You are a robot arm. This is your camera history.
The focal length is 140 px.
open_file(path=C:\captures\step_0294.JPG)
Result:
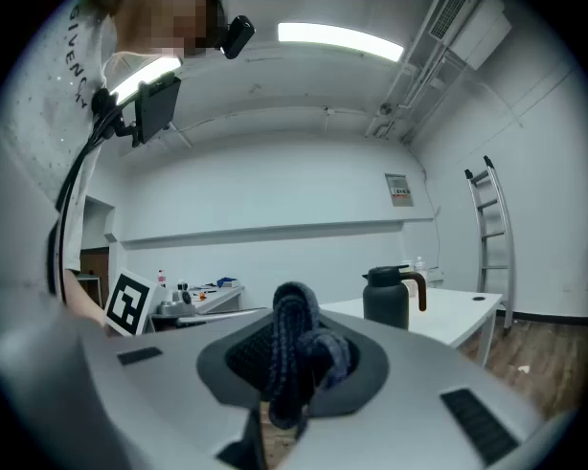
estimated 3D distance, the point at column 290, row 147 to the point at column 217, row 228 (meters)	1.6
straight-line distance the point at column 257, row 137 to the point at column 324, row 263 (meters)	2.2
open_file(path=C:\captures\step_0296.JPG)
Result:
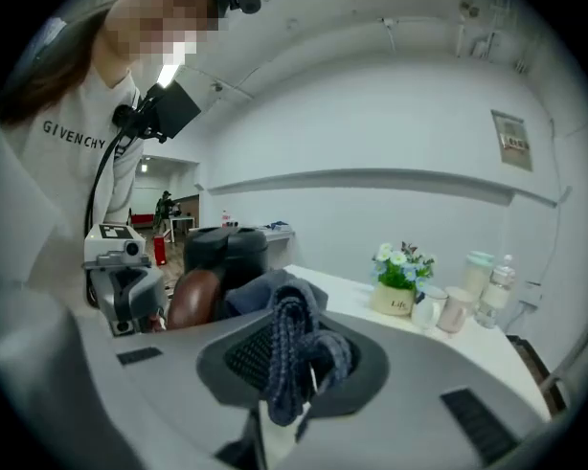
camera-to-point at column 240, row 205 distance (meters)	2.5
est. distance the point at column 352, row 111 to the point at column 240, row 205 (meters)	2.2
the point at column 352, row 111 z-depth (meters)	1.2
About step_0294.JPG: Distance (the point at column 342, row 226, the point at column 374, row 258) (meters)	0.6
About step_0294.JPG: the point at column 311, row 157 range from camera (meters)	2.0
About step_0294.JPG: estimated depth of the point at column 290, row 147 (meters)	2.0
